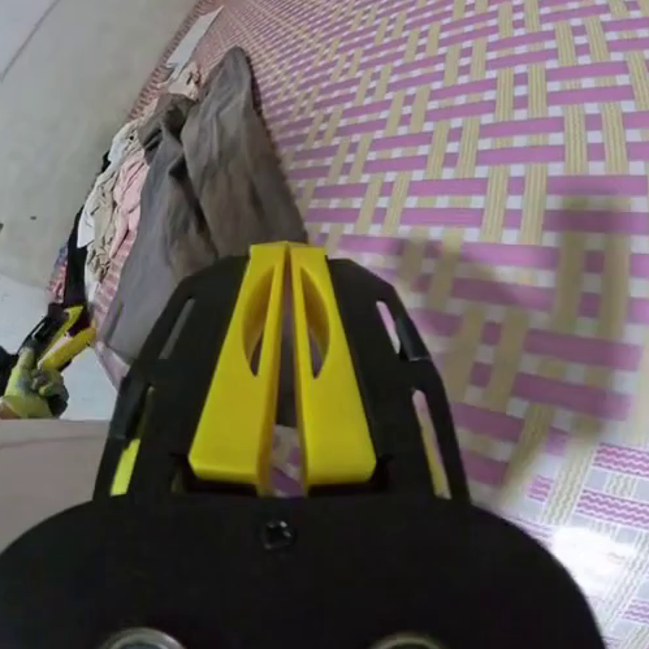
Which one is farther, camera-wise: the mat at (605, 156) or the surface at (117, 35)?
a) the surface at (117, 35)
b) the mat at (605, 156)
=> a
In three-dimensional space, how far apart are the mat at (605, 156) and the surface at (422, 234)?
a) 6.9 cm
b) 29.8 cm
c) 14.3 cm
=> c
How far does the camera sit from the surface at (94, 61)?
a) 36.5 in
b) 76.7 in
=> a
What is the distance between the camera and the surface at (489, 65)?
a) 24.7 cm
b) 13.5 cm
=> a
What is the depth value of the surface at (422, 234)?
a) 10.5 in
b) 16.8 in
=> a
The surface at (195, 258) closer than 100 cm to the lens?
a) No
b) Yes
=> b
